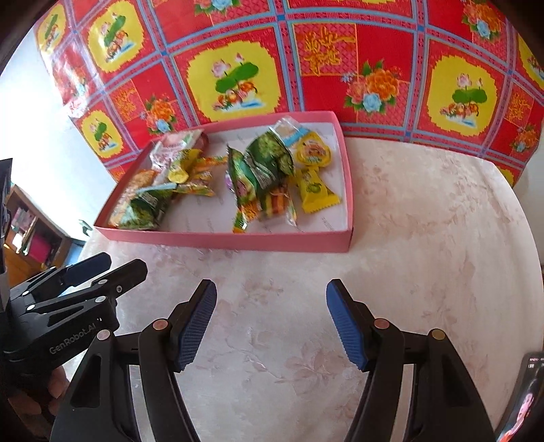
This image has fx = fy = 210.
**Which is the far one, the point at (237, 379) or the point at (355, 128)? Reply in plain English.**
Of the point at (237, 379) and the point at (355, 128), the more remote from the camera is the point at (355, 128).

**What's the camera depth reading for the point at (307, 363)? Reply in plain English.**
The camera sees the point at (307, 363) at a depth of 11.1 centimetres.

**What's the spatial distance between the point at (348, 283) and the point at (220, 154)? Reply in plain English.**
The point at (220, 154) lies at a distance from the point at (348, 283) of about 21.2 centimetres.

**Okay, the point at (255, 298) versus the point at (438, 124): which one's closer to the camera? Reply in plain English.**
Looking at the point at (255, 298) and the point at (438, 124), what sits nearer the lens is the point at (255, 298).

**What's the distance to the point at (220, 154) from the camera position? Reply in plain English.**
The camera sees the point at (220, 154) at a depth of 25.1 centimetres.

**How far is the point at (348, 283) from where the picture was taken? Reply in plain English.**
The z-distance from the camera to the point at (348, 283) is 13.6 centimetres.

